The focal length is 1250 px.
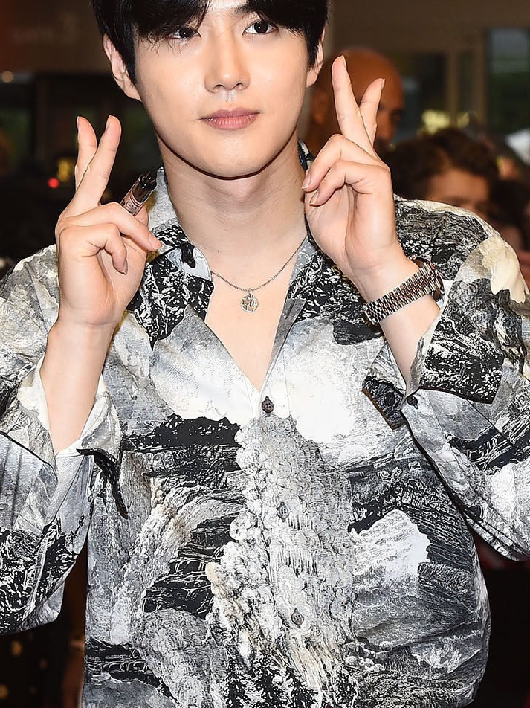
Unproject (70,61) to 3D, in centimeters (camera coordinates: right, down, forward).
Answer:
(-121, -181, 772)

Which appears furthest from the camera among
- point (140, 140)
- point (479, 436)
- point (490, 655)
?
point (140, 140)

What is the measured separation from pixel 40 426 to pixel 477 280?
49 cm

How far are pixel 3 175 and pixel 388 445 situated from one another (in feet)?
10.3

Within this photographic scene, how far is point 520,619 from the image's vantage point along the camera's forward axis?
3.49 m

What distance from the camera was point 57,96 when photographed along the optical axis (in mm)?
7709

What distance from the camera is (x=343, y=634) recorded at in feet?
4.37

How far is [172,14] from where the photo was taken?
137 cm

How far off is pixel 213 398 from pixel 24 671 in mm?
1753

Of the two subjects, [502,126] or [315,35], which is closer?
[315,35]

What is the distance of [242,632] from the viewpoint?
4.33 ft

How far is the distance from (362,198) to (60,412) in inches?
15.3

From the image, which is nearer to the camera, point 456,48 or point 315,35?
point 315,35

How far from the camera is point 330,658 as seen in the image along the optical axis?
4.32 feet

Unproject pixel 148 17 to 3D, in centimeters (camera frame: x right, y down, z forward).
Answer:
(-13, -37, 139)

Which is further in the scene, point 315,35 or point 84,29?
point 84,29

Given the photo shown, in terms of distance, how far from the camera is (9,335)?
1396mm

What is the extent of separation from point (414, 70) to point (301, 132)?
5.47 ft

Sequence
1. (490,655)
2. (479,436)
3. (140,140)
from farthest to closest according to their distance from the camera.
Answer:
(140,140) → (490,655) → (479,436)

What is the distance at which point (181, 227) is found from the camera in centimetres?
151

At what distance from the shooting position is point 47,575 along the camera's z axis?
1342 mm

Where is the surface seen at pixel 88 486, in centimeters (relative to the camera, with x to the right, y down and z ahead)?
(-20, 15, 138)

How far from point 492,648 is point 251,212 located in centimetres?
237
